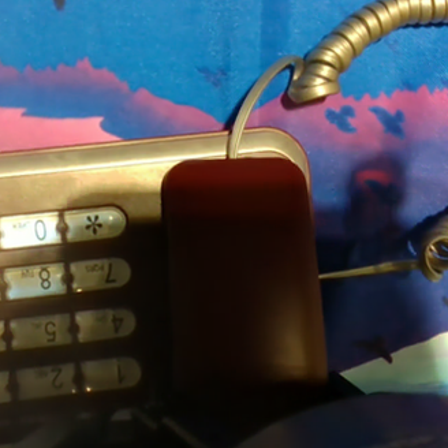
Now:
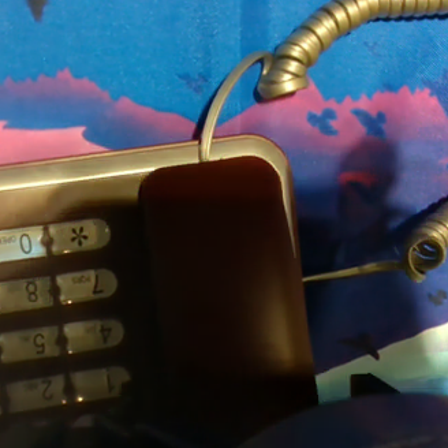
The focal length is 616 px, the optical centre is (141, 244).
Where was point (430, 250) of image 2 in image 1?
[447, 251]
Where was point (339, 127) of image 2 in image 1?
[357, 125]
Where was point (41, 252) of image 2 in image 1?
[56, 238]
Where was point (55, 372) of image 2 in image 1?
[65, 360]
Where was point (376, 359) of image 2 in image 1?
[389, 363]
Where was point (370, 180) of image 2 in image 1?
[387, 180]
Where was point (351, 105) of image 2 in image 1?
[370, 103]
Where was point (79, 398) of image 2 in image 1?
[88, 387]
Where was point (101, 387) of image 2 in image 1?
[111, 377]
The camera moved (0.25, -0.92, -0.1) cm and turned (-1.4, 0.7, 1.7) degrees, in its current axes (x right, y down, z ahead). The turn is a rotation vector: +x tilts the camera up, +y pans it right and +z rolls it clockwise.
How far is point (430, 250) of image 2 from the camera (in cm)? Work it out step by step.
Same point in image 1: (447, 251)
Lens distortion: small
With the camera's turn undone = (447, 251) rotated by (1.4, -0.7, -1.7) degrees = (438, 227)
Disparity in y = 227 − 250 = -23 px
Pixels from centre = 227 − 244 = -17 px
Depth = (focal length × move down − pixels from centre × move ahead) ÷ disparity = (616 × (-0.92) − (-17) × (-0.1)) ÷ (-23) = (-566.72 − 1.7) ÷ (-23) = -568.42 ÷ (-23) = 24.7 cm
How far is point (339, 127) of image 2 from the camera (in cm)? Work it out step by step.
Same point in image 1: (357, 125)
Lens distortion: small
With the camera's turn undone = (357, 125) rotated by (1.4, -0.7, -1.7) degrees = (346, 104)
Disparity in y = 104 − 127 = -23 px
Pixels from centre = 104 − 244 = -140 px
Depth = (focal length × move down − pixels from centre × move ahead) ÷ disparity = (616 × (-0.92) − (-140) × (-0.1)) ÷ (-23) = (-566.72 − 14) ÷ (-23) = -580.72 ÷ (-23) = 25.2 cm
